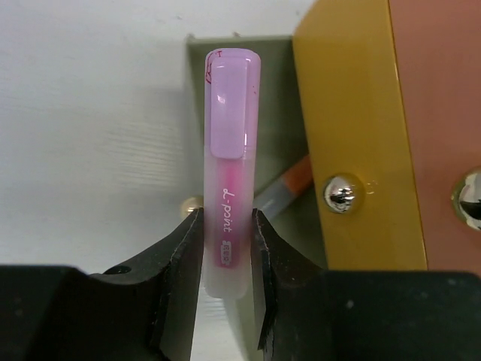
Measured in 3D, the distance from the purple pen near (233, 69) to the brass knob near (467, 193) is 9.7 cm.
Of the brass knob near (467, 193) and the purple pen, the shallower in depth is the brass knob.
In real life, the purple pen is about 11.7 cm long.
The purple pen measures 2.3 cm across.
